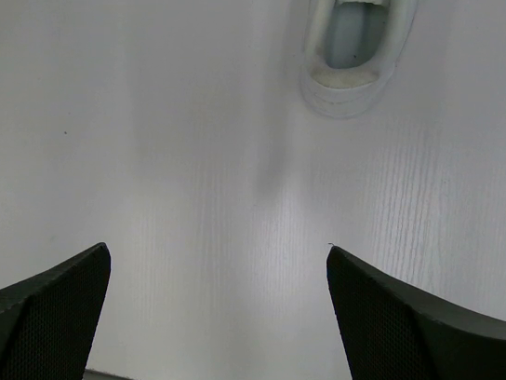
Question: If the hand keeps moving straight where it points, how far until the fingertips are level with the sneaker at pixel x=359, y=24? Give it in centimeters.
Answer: 23.2 cm.

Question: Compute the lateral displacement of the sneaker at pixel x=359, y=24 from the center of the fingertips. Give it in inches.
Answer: Right 4.6 in.

